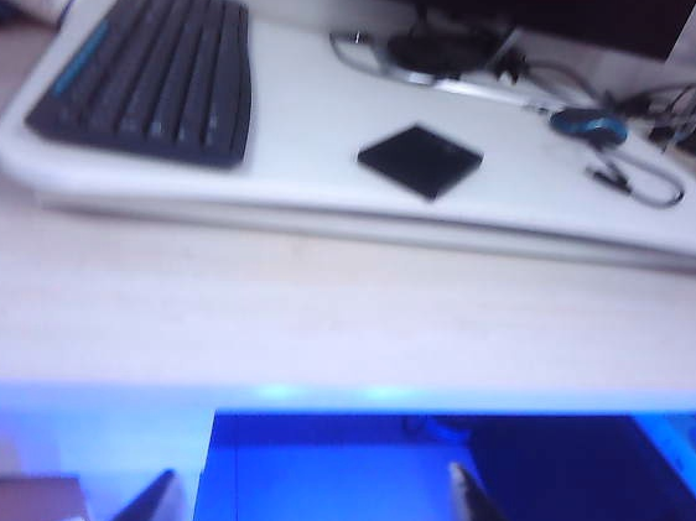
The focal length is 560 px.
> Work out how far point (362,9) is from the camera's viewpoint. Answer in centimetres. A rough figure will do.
Roughly 79 centimetres.
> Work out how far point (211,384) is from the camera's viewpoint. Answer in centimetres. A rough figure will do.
Roughly 34 centimetres.
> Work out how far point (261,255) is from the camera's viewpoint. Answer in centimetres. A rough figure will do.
Roughly 45 centimetres.
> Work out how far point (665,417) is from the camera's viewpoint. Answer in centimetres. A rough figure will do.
Roughly 81 centimetres.
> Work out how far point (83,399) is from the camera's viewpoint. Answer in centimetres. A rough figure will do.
Roughly 33 centimetres.
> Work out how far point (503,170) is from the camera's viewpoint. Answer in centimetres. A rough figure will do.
Roughly 57 centimetres.
